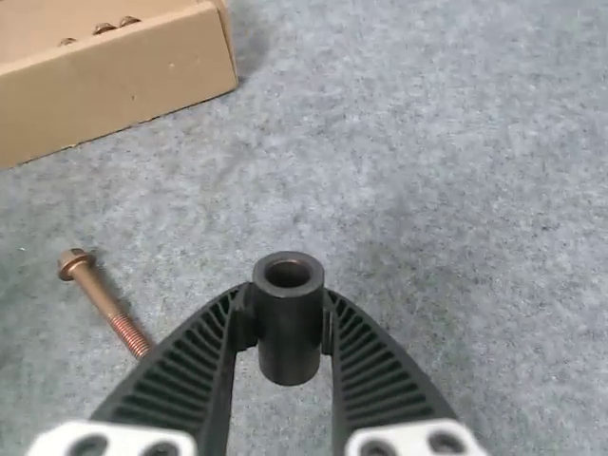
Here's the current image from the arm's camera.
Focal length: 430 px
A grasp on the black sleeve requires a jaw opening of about 2.1 cm.
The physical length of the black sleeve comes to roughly 4.1 cm.
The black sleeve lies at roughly 11.3 cm from the camera.
